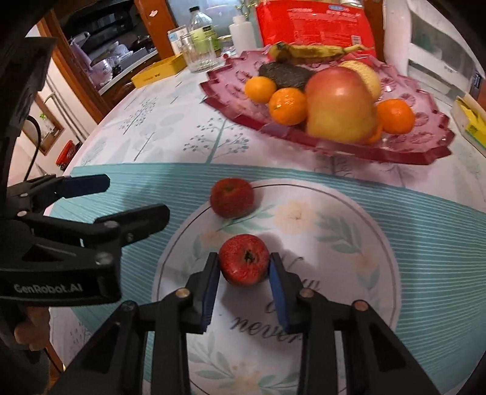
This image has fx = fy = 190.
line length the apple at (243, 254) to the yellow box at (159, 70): 58 centimetres
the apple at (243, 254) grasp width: 3 centimetres
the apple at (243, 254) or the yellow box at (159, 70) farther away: the yellow box
